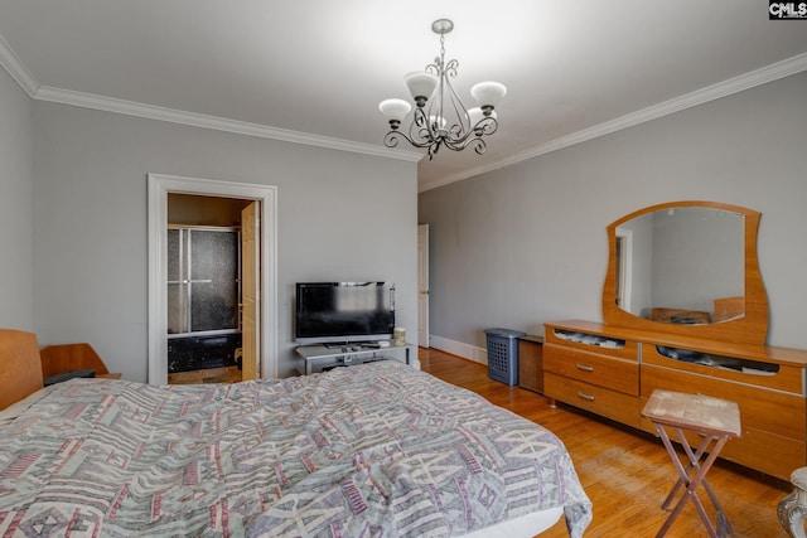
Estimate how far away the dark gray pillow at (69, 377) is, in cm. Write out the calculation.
Edge pixels: (43, 381), (95, 371)
True size ~ 36.1 cm
Size in pixels = sqrt((95 - 43)**2 + (381 - 371)**2) = 53 px
Focal length ~ 380 px
Depth = focal length * true size / size in pixels = 380 * 36.1 / 53 = 258.8 cm
